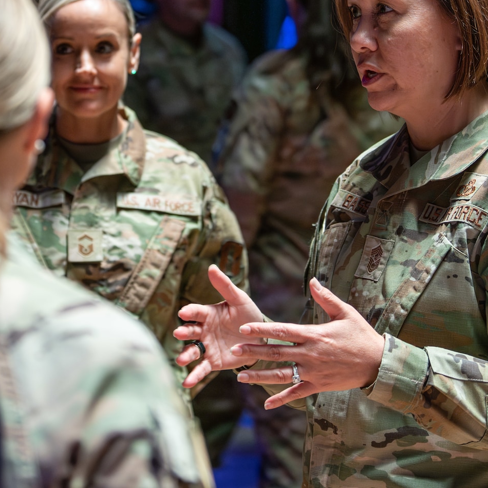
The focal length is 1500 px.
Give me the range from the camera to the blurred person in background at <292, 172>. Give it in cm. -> 315.9 cm
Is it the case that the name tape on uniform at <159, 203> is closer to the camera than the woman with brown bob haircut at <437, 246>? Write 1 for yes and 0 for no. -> 0
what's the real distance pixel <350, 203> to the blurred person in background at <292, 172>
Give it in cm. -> 113.3 cm
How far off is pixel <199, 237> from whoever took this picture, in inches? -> 93.2 in
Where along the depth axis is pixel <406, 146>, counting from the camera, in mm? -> 2026 mm
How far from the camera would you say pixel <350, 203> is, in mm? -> 2028 mm
